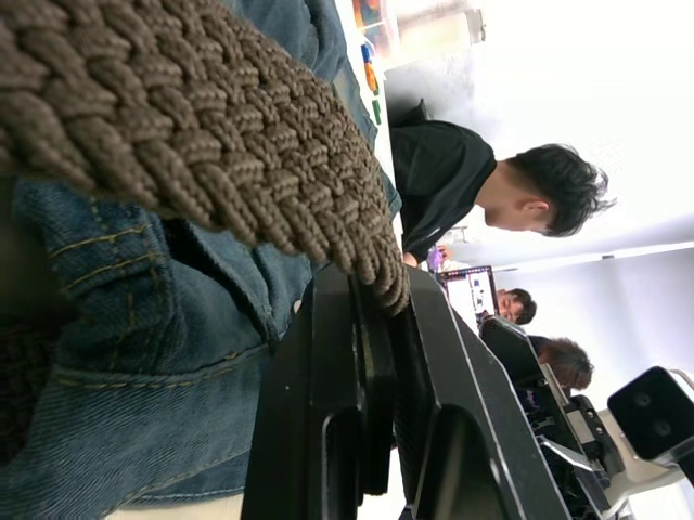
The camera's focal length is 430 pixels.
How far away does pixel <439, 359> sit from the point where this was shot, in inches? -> Approx. 2.4 in.
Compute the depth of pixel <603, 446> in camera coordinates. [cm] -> Approx. 23.4 cm.
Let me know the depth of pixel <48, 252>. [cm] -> Approx. 10.1 cm.
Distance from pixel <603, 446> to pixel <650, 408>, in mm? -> Approx. 32 mm.
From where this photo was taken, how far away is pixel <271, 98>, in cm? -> Approx. 6.4 cm.
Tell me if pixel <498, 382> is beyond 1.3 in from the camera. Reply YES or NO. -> YES.
